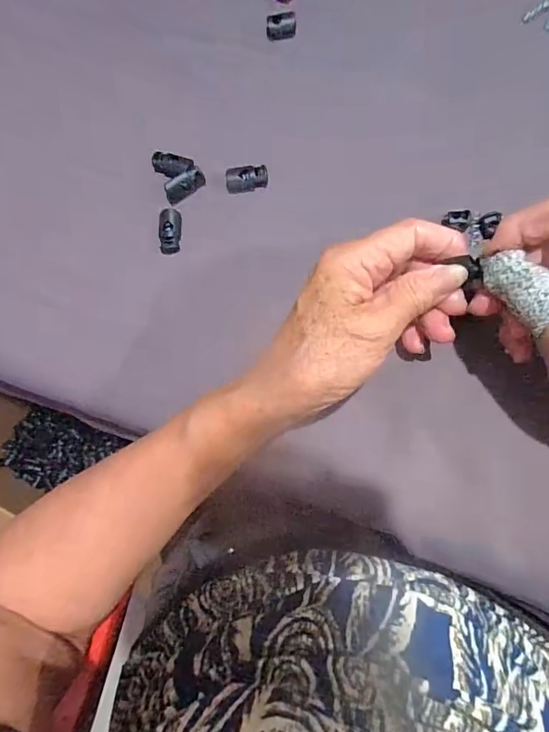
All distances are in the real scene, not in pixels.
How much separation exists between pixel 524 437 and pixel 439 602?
0.368ft

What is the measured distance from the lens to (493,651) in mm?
265

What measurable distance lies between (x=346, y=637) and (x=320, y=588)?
37 millimetres

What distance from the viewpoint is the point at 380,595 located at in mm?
281

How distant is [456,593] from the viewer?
282 millimetres

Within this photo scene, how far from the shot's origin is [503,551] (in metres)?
0.267

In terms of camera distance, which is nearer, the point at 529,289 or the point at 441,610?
the point at 529,289

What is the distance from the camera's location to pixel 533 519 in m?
0.267

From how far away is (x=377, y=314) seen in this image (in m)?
0.223

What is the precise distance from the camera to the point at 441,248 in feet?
0.784

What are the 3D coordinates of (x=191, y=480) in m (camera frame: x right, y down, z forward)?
(-0.046, 0.063, 0.252)

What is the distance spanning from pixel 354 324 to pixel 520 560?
0.174 meters

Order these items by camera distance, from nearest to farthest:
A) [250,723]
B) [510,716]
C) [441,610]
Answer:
[250,723] < [510,716] < [441,610]

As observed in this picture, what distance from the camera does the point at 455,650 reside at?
10.04 inches

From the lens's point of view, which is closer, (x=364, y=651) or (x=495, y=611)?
(x=364, y=651)

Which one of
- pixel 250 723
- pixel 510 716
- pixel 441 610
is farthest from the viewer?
pixel 441 610

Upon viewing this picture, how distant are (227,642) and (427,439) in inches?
6.78

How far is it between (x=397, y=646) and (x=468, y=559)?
64mm

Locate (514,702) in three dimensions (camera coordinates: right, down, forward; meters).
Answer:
(0.128, 0.180, 0.245)

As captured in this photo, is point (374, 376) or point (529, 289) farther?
point (374, 376)

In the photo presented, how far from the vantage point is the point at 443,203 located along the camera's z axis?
69.0cm

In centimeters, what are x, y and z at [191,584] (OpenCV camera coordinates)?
(-5.9, 15.5, 32.4)

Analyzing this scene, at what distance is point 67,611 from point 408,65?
73.1cm
